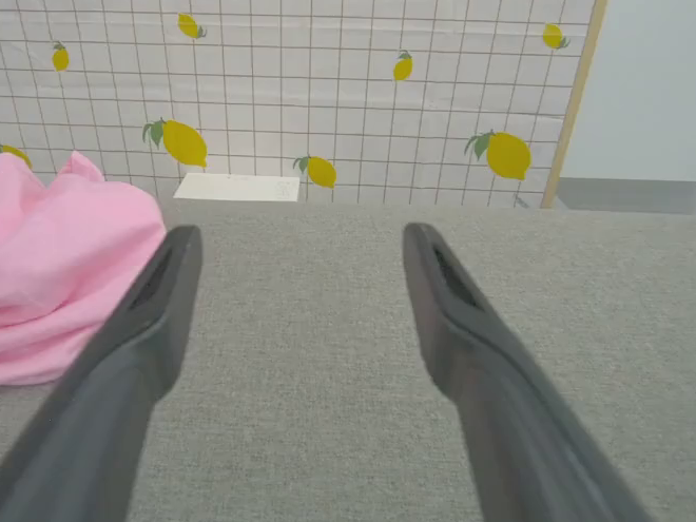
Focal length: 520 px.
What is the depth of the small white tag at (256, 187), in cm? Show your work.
True size ≈ 21.8 cm
Edges: (181, 185), (298, 189)
Apparent size = √((298 − 181)² + (189 − 185)²) = 117 px
Distance from the camera = focal length × true size ÷ apparent size = 520 × 21.8 ÷ 117 = 96.9 cm
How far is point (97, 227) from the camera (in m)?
0.283
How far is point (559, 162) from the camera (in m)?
0.916
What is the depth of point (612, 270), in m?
0.355
